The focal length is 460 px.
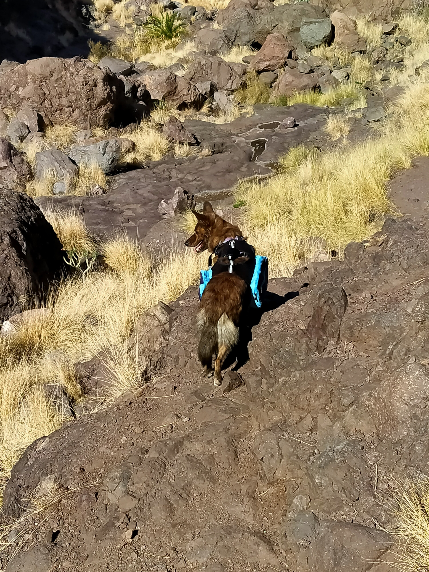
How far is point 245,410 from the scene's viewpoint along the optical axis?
286 centimetres

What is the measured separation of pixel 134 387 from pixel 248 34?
758 inches

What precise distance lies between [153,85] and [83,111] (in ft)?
10.9

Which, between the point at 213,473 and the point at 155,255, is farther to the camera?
the point at 155,255

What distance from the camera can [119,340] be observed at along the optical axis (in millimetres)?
4410

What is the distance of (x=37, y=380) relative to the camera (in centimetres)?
419

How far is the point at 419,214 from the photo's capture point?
594 cm

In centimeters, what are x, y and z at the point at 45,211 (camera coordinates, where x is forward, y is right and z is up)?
(842, -308, 136)

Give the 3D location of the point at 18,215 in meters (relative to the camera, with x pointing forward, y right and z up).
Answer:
(5.70, -2.41, 0.87)

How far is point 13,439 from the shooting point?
3.52 m

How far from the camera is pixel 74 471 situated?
2828 mm

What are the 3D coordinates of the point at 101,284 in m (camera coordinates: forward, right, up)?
(6.04, -1.48, 0.02)

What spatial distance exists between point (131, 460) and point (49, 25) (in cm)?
2721

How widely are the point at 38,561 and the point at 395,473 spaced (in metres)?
1.81

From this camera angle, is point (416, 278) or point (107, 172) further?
point (107, 172)

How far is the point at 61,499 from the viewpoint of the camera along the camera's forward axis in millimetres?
2686

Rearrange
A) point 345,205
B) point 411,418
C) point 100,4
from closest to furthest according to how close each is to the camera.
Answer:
1. point 411,418
2. point 345,205
3. point 100,4

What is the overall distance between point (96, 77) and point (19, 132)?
2.53m

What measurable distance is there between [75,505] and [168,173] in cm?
912

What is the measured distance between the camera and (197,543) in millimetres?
2207

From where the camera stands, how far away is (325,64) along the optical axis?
1585 centimetres

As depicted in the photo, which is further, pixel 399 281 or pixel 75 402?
pixel 75 402

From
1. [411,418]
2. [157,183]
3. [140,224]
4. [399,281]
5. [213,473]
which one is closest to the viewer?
[411,418]
